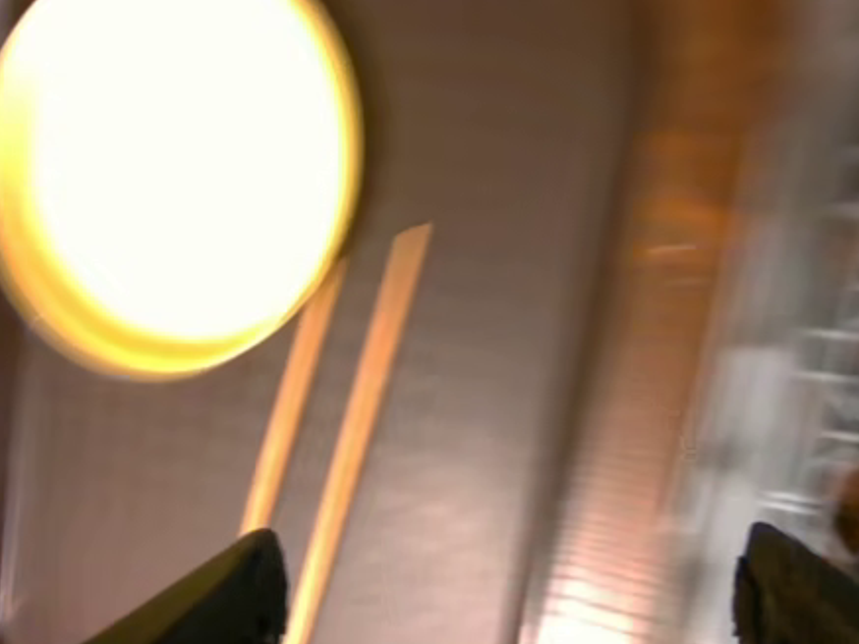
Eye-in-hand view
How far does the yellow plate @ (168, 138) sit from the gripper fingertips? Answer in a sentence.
The yellow plate @ (168, 138) is 0.288 m away.
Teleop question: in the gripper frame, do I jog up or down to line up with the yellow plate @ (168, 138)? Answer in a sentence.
Shift up.
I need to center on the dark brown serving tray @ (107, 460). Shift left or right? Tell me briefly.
Left, that's it.
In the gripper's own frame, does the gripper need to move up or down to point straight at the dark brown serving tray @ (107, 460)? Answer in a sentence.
The gripper should go down.
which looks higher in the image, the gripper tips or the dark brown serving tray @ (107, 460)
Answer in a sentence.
In the image, the dark brown serving tray @ (107, 460) appears higher than the gripper tips.
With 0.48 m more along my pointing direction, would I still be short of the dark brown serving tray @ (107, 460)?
no
